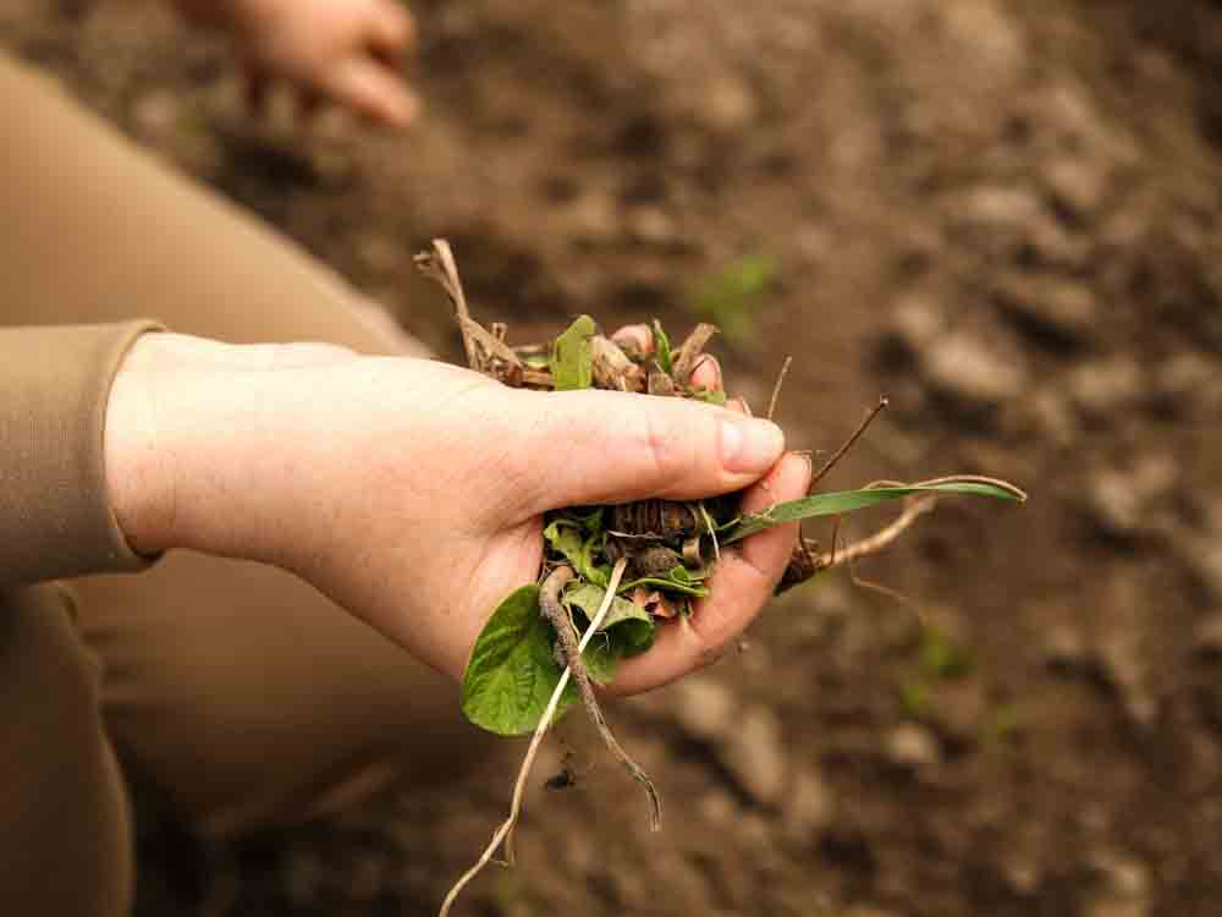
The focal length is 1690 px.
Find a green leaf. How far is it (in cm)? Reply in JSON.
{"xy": [856, 503], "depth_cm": 38.4}
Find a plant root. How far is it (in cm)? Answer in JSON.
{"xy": [587, 686], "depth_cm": 37.1}
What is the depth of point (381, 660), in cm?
50.6
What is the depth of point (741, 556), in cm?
39.6
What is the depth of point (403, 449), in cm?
37.9
